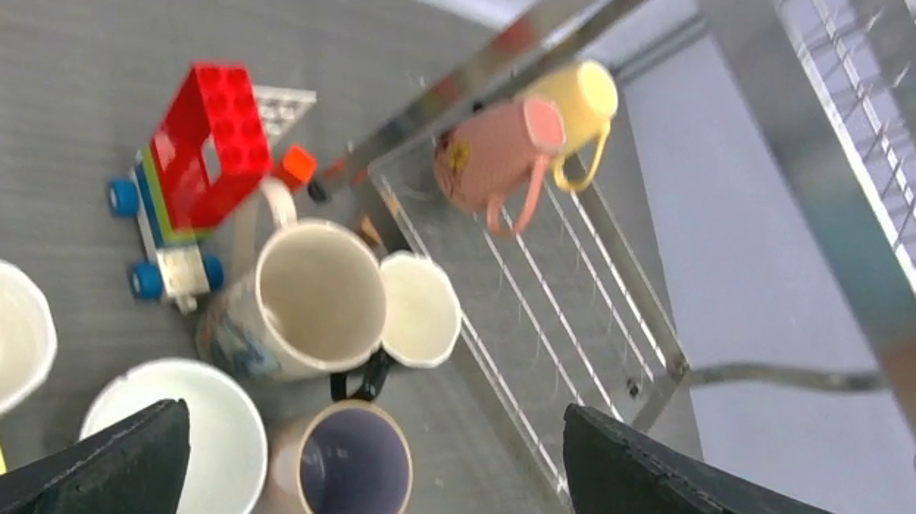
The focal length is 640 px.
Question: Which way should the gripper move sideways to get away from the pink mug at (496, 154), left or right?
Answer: left

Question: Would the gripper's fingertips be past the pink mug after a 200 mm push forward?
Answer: No.

